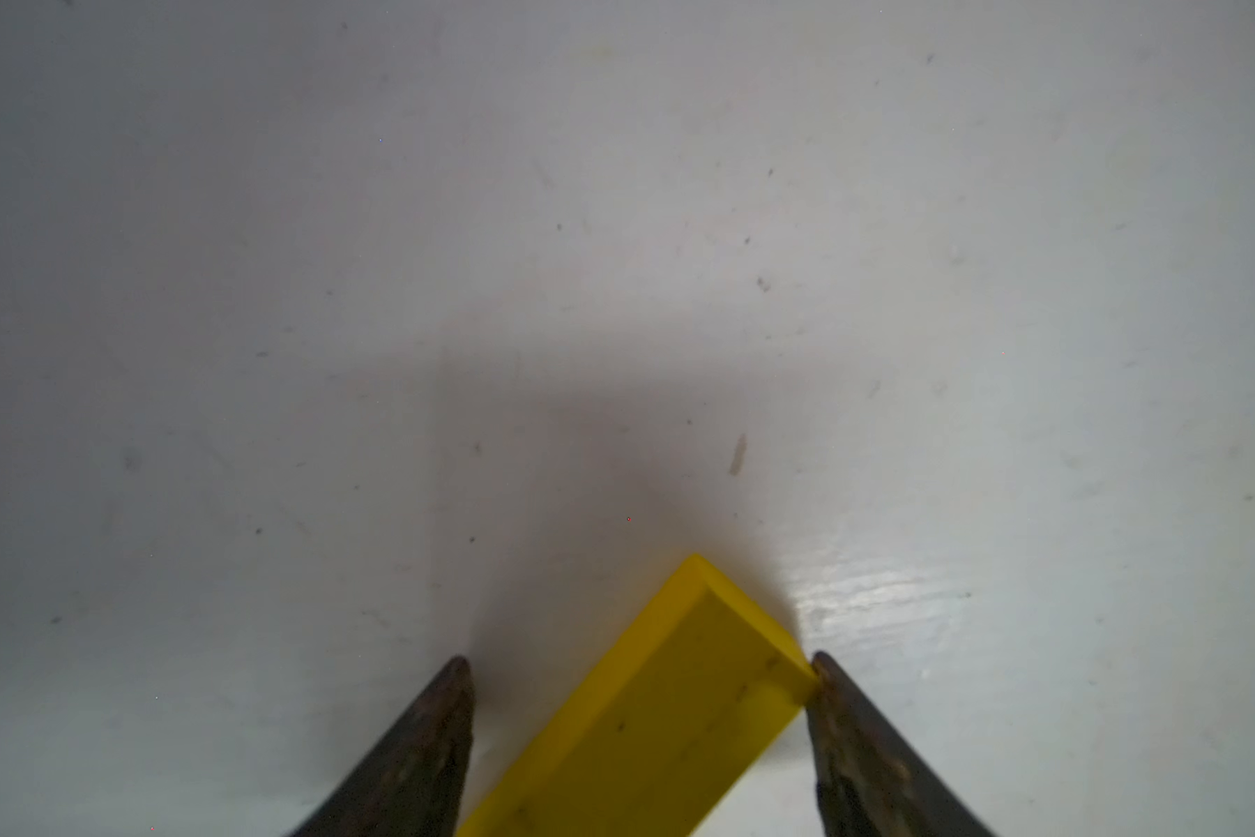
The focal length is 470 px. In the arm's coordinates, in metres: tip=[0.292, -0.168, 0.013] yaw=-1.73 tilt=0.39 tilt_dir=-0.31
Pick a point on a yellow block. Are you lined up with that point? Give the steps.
Yellow block: pixel (677, 710)
Where the gripper would land: (634, 675)
Error right in the picture ≈ 0.007 m
Error up in the picture ≈ 0.003 m
Picture right, in the arm's axes = (cos(yaw), sin(yaw)) = (cos(-1.73), sin(-1.73)) = (-0.159, -0.987)
Picture up, in the arm's axes = (-sin(yaw), cos(yaw)) = (0.987, -0.159)
Move = error right × picture right + error up × picture up = 0.007 × (-0.159, -0.987) + 0.003 × (0.987, -0.159) = (0.002, -0.007) m
Target = tip + move = (0.292, -0.168) + (0.002, -0.007) = (0.294, -0.175) m
Distance to move = √(0.002² + (-0.007)²) = 0.007 m
Lined up (within 0.02 m)? 0.007 < 0.02, so yes
